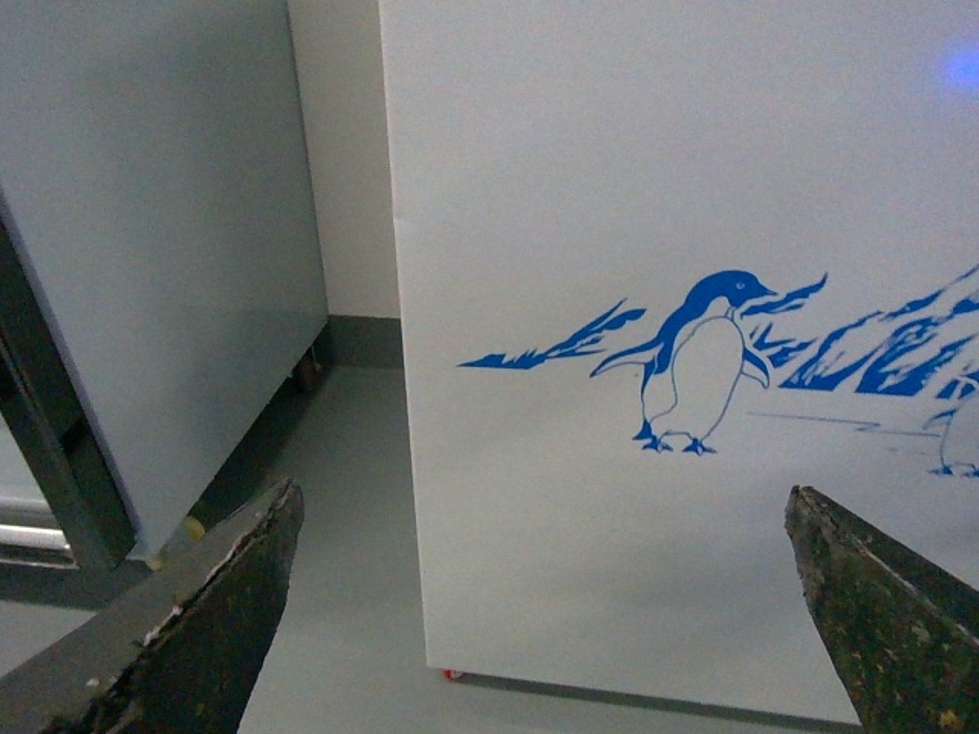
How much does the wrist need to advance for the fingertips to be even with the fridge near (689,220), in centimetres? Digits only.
23.1
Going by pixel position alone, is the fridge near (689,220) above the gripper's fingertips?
yes
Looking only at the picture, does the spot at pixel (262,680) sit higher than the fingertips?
no
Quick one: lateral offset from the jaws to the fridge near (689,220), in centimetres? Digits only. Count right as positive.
9.4
